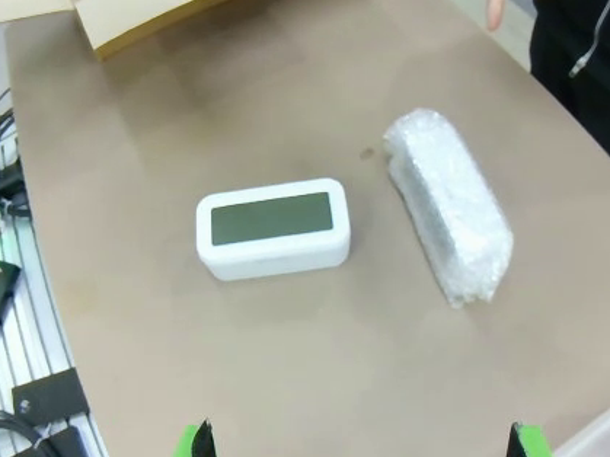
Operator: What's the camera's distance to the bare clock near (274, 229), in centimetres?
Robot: 42.1cm
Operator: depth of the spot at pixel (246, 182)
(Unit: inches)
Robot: 19.6in
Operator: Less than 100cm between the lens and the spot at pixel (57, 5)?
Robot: yes
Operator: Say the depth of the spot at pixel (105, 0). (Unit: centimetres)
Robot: 52.3cm
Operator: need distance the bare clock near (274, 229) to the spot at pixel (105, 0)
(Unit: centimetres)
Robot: 33.6cm
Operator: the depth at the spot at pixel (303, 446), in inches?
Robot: 14.6in
